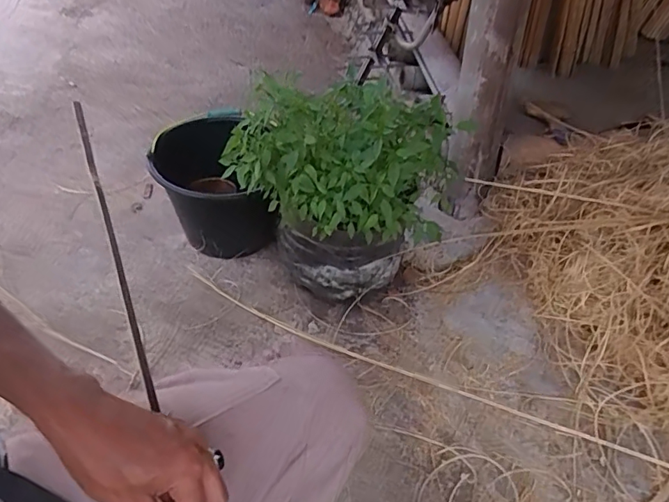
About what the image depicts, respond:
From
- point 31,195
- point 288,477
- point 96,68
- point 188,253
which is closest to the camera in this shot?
point 288,477

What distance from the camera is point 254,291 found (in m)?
0.979

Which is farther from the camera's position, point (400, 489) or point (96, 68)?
point (96, 68)

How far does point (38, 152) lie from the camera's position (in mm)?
1248

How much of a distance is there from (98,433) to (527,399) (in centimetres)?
67.1

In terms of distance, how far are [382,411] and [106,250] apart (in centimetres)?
63.2

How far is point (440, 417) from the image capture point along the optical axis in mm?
809

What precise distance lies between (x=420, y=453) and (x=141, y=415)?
1.664 ft

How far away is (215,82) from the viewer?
159.9 centimetres

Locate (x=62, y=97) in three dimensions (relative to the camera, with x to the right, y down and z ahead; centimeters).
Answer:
(-77.5, -43.9, 143.6)

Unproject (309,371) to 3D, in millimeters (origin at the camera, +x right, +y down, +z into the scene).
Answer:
(-26, 125, 525)

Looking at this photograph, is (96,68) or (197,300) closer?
(197,300)

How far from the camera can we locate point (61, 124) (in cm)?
131.3

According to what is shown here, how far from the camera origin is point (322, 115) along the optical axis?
76.6cm

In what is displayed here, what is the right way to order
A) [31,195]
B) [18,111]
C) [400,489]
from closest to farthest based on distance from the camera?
[400,489] → [31,195] → [18,111]

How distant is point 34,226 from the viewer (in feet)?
3.501

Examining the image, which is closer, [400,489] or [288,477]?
[288,477]

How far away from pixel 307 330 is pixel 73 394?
22.98 inches

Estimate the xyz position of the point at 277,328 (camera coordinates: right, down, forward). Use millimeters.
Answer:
(-102, 139, 909)

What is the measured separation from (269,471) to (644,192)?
77.6cm

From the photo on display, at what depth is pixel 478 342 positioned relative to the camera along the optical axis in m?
0.886

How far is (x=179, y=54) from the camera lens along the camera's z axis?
1.700 m

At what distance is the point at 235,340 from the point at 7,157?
812 mm
